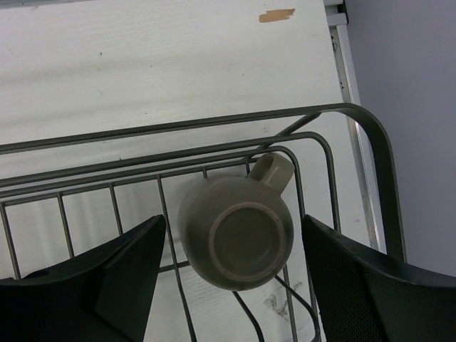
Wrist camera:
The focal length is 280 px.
**Placing a thin print of this photo face down on a lightbox and looking down through the paper, which side would the dish rack at (43,185) appear on: right or left?**
right

**As a diptych made by cutting this image in two, which panel shows the part of the dish rack at (43,185), left or right?**
left

